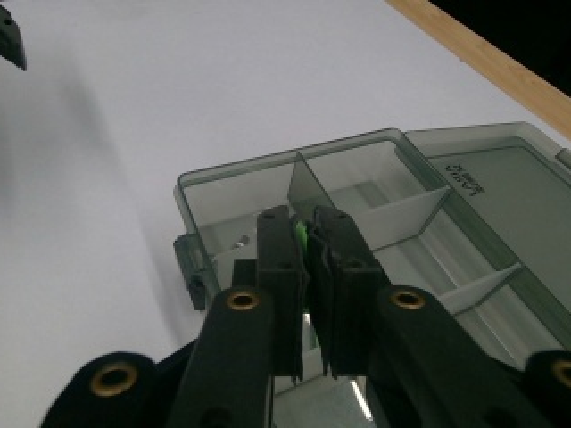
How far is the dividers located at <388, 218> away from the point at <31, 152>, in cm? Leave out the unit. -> 21.6
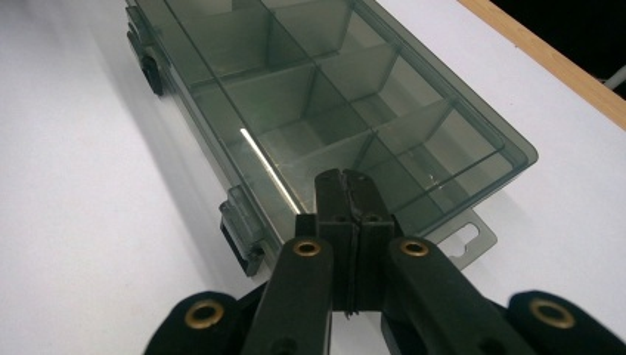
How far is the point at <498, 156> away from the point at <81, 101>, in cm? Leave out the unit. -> 22.0
